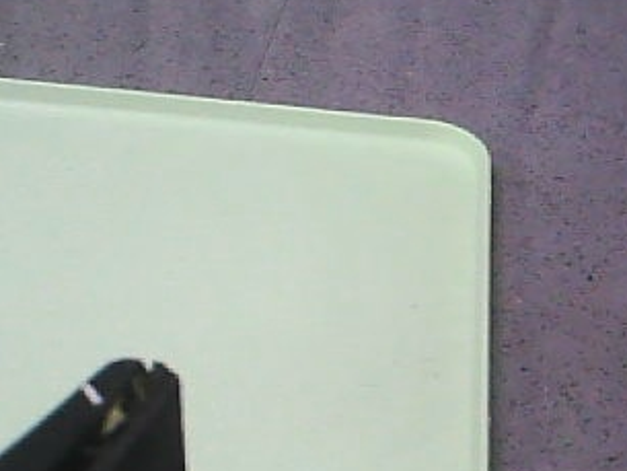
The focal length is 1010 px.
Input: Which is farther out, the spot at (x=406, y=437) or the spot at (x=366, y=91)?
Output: the spot at (x=366, y=91)
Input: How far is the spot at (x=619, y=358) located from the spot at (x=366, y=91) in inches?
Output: 9.3 inches
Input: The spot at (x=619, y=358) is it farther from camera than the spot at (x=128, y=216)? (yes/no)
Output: no
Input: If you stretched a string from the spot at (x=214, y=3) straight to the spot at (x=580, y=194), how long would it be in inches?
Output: 11.5 inches
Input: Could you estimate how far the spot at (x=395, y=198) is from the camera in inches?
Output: 19.7 inches
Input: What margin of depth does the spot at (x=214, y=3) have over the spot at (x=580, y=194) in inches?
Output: 6.4 inches
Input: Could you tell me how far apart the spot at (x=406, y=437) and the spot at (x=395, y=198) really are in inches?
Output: 5.8 inches
